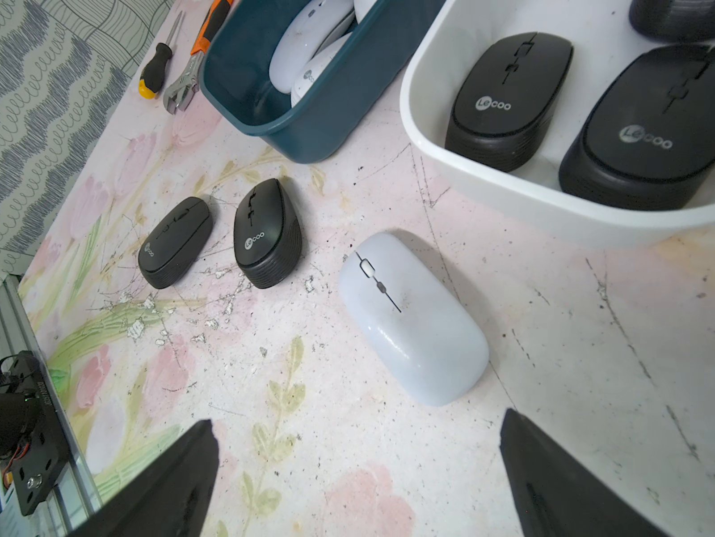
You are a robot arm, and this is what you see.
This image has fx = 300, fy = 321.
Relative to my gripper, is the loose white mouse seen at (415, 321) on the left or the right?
right
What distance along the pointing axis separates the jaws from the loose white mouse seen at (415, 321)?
81mm
